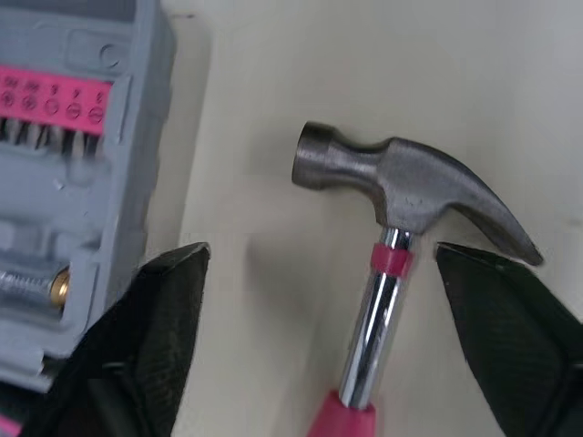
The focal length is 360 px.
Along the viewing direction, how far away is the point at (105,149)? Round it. About 0.10 m from the camera.
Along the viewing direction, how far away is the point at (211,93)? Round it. About 0.12 m from the camera.
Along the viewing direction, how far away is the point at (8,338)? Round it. About 0.11 m from the camera.
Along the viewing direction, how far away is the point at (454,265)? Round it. About 0.09 m from the camera.
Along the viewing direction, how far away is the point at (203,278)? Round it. About 0.10 m from the camera.
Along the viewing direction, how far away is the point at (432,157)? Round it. About 0.10 m from the camera.
